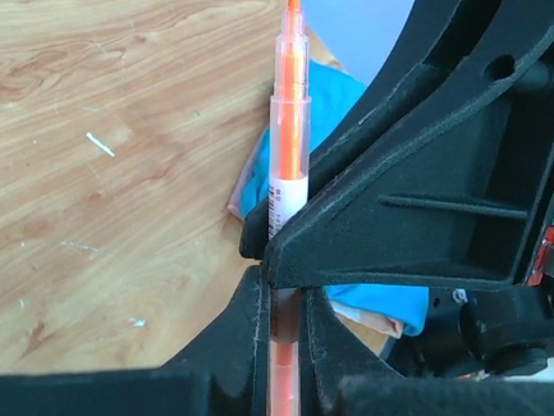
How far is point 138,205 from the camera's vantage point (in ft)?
1.278

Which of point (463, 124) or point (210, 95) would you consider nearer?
point (463, 124)

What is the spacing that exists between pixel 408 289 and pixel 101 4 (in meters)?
0.388

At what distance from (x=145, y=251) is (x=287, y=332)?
0.966 feet

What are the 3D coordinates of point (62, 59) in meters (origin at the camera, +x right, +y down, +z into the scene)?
(-0.175, -0.121, 0.413)

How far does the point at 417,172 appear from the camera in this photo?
13.5 cm

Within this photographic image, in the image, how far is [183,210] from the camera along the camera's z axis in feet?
1.349

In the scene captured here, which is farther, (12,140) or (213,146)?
(213,146)

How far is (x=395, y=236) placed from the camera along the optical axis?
0.454 ft

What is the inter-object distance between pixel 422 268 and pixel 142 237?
273 mm

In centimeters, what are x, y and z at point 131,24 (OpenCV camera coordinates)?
(-13.7, -17.2, 47.7)

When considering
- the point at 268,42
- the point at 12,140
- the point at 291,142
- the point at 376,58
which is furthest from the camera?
the point at 376,58

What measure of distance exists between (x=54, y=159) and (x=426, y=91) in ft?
0.985

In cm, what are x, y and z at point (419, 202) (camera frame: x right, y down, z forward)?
(3.9, -0.1, 13.6)

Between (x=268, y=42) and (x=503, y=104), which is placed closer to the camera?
(x=503, y=104)

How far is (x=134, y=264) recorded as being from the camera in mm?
364

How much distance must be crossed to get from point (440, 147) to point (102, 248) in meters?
0.280

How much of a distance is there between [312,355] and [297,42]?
0.069 meters

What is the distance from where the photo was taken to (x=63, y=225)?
0.347 metres

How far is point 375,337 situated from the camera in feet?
1.529

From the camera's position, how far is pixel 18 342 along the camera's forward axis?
297mm

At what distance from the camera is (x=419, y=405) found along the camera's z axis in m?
0.032

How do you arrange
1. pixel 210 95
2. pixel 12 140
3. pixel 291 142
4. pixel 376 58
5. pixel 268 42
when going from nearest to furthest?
pixel 291 142 → pixel 12 140 → pixel 210 95 → pixel 268 42 → pixel 376 58
